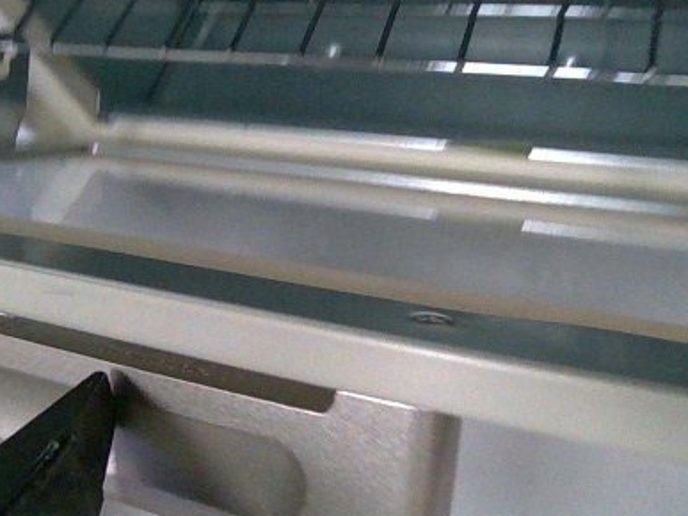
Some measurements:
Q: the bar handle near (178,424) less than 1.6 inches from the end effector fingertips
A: yes
